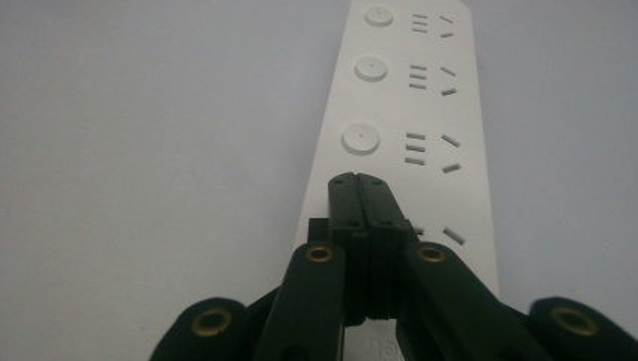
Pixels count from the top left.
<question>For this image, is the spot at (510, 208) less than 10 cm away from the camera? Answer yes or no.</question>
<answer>no</answer>
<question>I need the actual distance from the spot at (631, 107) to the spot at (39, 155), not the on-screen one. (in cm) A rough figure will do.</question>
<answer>33 cm</answer>
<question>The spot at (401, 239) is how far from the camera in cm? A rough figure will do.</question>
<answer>7 cm</answer>
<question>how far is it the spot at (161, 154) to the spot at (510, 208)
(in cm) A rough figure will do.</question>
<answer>18 cm</answer>
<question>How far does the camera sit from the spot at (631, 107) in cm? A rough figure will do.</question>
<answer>20 cm</answer>
